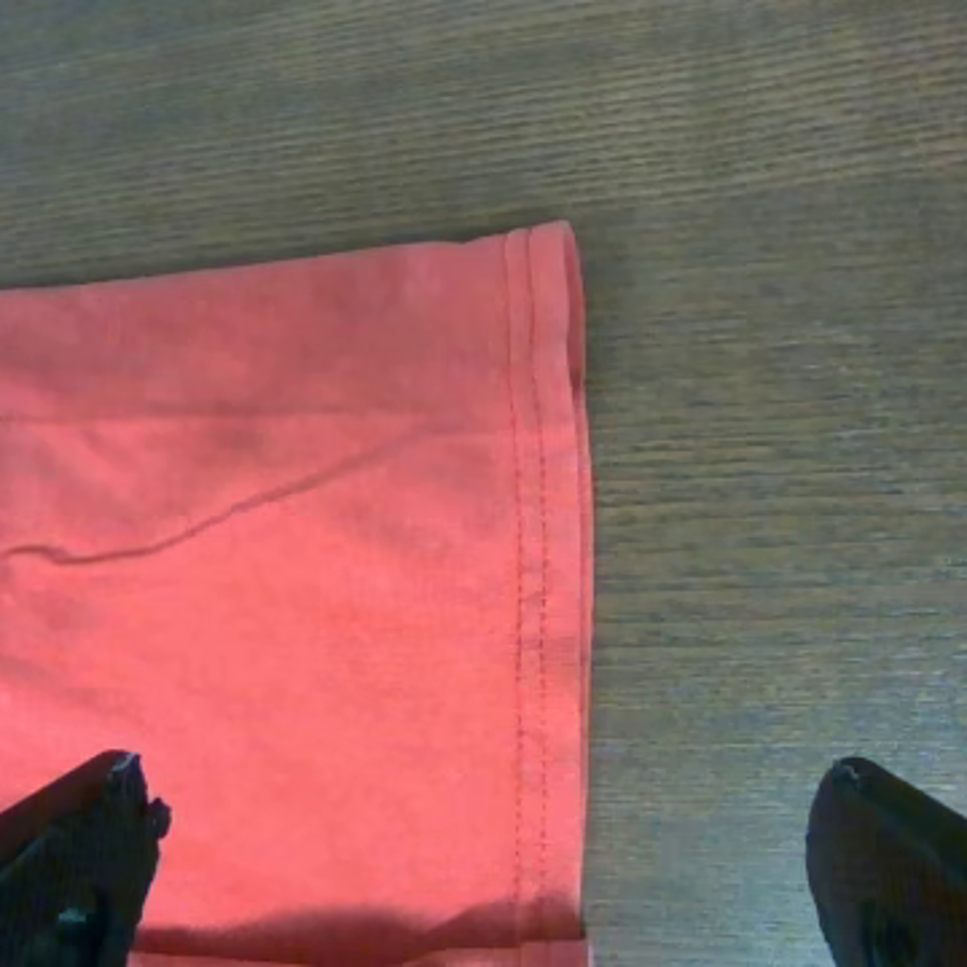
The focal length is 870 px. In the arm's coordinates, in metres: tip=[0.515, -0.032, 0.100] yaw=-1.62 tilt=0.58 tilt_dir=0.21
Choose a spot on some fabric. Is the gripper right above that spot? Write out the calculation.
Fabric: pixel (162, 519)
Spot straight below the gripper: (558, 693)
Offset right in the image ≈ -0.100 m
Offset up in the image ≈ 0.039 m
Image right, in the arm's axes = (cos(yaw), sin(yaw)) = (cos(-1.62), sin(-1.62)) = (-0.049, -0.999)
Image up, in the arm's axes = (-sin(yaw), cos(yaw)) = (0.999, -0.049)
Move = offset right × image right + offset up × image up = -0.100 × (-0.049, -0.999) + 0.039 × (0.999, -0.049) = (0.044, 0.098) m
New position = tip + move = (0.515, -0.032) + (0.044, 0.098) = (0.559, 0.066) m
Distance to move = √(0.044² + 0.098²) = 0.107 m
Lined up (within 0.02 m)? 0.107 ≥ 0.02, so no
